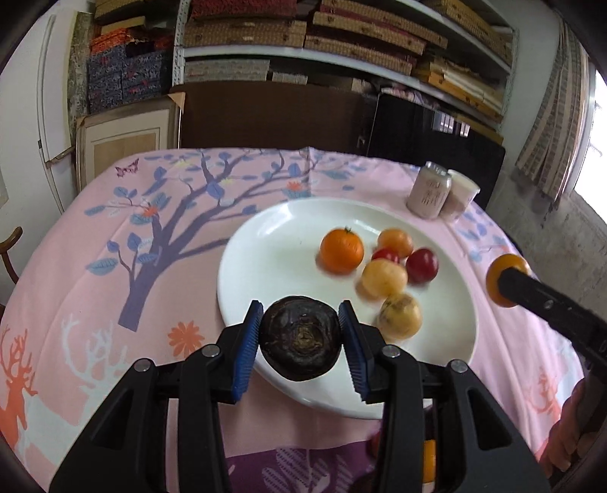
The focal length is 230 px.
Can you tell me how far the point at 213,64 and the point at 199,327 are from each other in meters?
1.109

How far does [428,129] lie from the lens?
90.3 cm

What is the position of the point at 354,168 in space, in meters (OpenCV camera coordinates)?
(0.117, -0.172, 0.466)

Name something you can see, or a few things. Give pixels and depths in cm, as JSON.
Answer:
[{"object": "tangerine", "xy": [342, 250], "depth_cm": 22.0}, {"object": "smaller orange fruit", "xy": [395, 243], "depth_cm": 24.1}, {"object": "dark red round fruit", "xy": [422, 264], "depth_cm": 22.3}, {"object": "white plate", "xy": [273, 273], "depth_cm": 22.5}, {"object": "dark purple-brown fruit", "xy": [301, 343], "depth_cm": 9.7}]

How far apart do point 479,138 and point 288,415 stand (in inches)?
58.96

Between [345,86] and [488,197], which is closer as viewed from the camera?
[345,86]

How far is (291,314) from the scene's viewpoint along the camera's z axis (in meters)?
0.104

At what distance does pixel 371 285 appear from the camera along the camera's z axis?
7.79 inches

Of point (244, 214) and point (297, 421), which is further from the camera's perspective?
point (244, 214)

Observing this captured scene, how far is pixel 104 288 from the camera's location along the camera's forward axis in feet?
0.582

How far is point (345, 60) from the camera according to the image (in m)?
0.781

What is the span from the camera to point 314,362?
0.309 feet

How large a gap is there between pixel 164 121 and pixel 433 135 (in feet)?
4.161

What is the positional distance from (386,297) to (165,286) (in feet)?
0.684

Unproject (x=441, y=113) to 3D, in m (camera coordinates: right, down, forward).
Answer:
(0.698, -0.671, 0.849)

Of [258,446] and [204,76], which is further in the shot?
[204,76]

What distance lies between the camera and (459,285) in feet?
0.709

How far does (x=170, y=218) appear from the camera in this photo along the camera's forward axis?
0.892 ft
